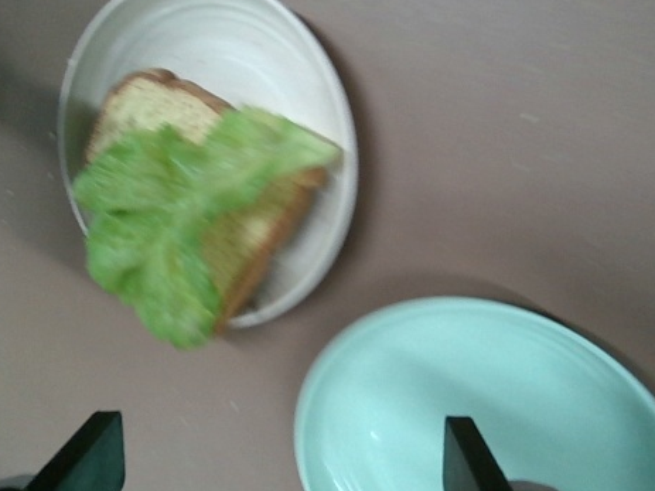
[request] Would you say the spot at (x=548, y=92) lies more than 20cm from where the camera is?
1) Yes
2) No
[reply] 1
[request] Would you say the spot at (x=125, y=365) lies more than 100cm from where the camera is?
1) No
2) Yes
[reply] 1
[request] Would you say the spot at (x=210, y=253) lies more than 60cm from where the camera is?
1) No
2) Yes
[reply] 1
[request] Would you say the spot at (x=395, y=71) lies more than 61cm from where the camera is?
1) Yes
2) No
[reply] 2
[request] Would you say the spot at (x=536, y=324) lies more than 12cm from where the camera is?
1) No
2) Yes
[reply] 2
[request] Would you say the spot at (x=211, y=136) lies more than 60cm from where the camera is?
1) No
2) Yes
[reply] 1
